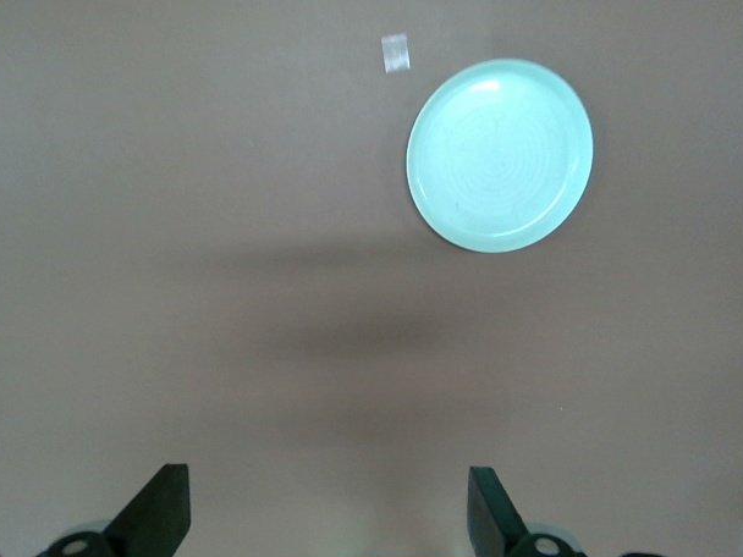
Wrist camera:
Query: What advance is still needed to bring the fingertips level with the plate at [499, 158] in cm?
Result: 33.4 centimetres.
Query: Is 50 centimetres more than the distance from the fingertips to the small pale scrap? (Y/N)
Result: Y.
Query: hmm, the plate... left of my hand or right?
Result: Right.
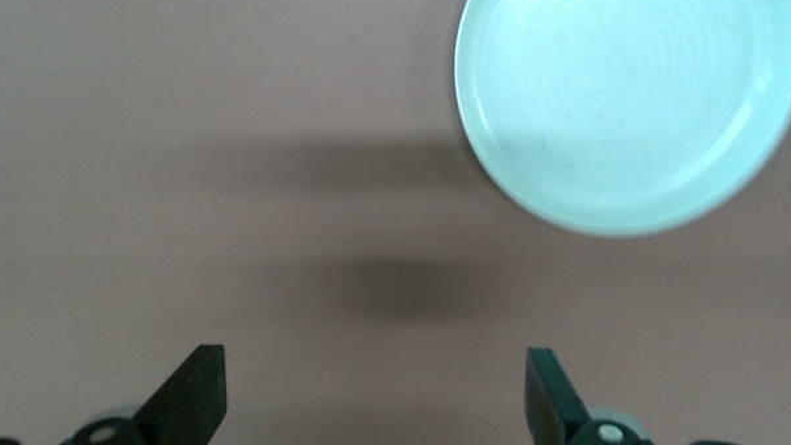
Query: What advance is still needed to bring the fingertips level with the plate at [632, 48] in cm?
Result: 12.3 centimetres.
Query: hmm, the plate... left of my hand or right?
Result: Right.
